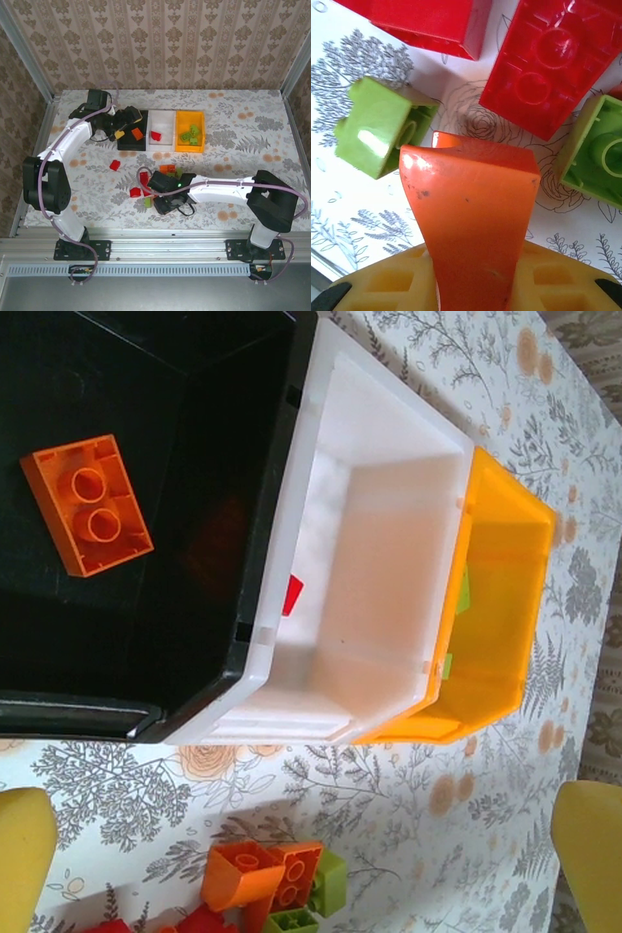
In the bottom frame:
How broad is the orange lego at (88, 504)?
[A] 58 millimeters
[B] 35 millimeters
[B] 35 millimeters
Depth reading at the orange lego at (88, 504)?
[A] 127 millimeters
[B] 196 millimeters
[B] 196 millimeters
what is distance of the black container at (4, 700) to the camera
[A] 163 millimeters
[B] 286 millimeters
[A] 163 millimeters
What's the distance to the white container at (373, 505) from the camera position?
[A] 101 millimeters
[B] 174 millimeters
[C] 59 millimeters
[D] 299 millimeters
[D] 299 millimeters
